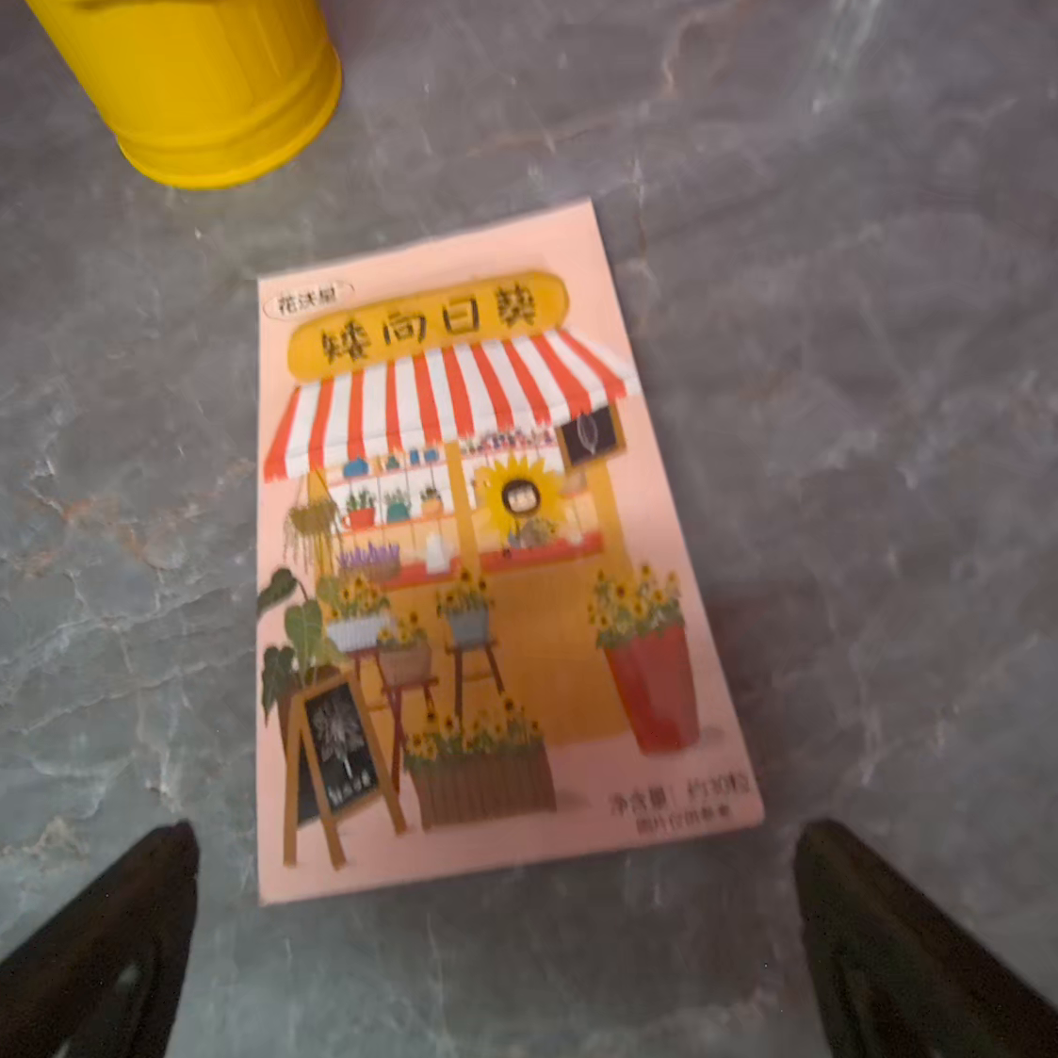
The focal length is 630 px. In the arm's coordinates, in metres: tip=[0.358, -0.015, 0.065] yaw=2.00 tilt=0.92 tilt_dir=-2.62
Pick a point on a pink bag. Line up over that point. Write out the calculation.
Pink bag: at (472, 573)
Where the gripper would land: (518, 854)
Error right in the image ~ -0.012 m
Error up in the image ~ 0.061 m
Image right, in the arm's axes = (cos(yaw), sin(yaw)) = (cos(2.00), sin(2.00)) = (-0.416, 0.909)
Image up, in the arm's axes = (-sin(yaw), cos(yaw)) = (-0.909, -0.416)
Move = error right * image right + error up * image up = -0.012 * (-0.416, 0.909) + 0.061 * (-0.909, -0.416) = (-0.050, -0.036) m
New position = tip + move = (0.358, -0.015) + (-0.050, -0.036) = (0.308, -0.051) m
Distance to move = sqrt((-0.050)**2 + (-0.036)**2) = 0.062 m
Lined up already (within 0.02 m)? 0.062 >= 0.02, so no
